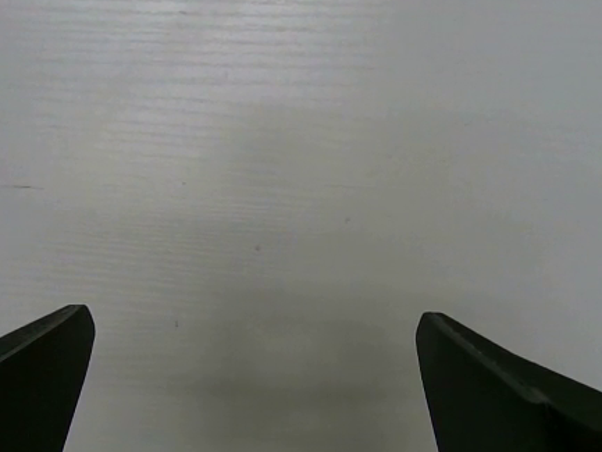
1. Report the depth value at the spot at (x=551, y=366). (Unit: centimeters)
About 25.7 cm from the camera.
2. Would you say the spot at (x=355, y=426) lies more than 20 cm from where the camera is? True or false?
true
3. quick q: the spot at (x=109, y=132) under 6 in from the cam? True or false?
false
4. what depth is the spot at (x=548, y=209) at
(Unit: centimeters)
24.7 cm, roughly.
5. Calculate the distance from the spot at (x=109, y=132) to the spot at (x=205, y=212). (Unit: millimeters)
Around 52 mm, point to point.
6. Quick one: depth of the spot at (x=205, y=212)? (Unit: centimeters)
Approximately 23.5 cm.
